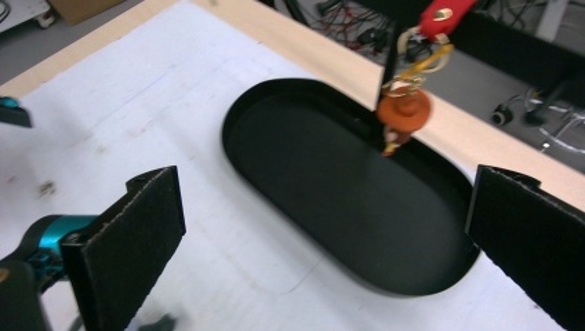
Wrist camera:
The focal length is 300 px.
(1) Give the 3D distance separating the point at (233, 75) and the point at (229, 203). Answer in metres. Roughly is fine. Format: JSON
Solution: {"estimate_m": 0.19}
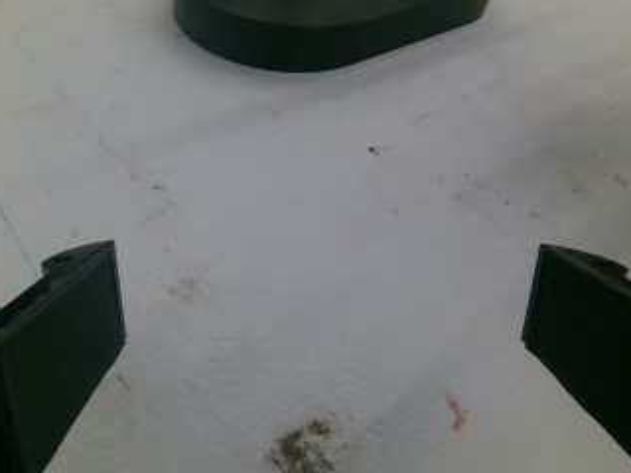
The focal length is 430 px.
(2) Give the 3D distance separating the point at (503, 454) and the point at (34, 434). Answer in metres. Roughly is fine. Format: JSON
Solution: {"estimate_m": 0.14}
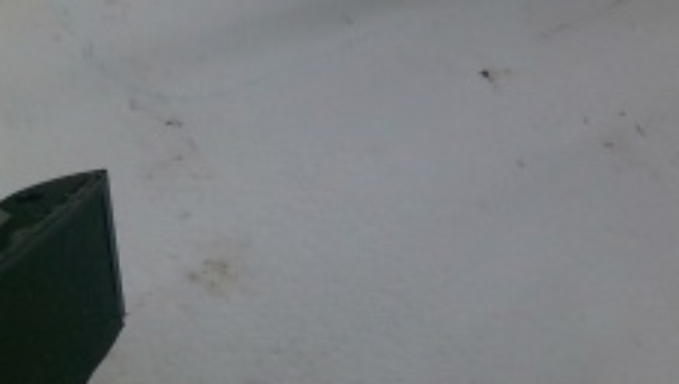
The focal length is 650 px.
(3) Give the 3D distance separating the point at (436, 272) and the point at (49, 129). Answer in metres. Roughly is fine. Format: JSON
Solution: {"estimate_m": 0.12}
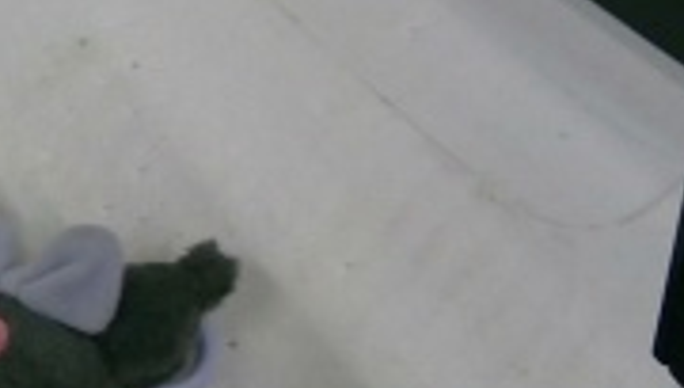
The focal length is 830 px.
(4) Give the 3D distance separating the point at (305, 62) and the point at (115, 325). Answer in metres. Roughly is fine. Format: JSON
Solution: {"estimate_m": 0.10}
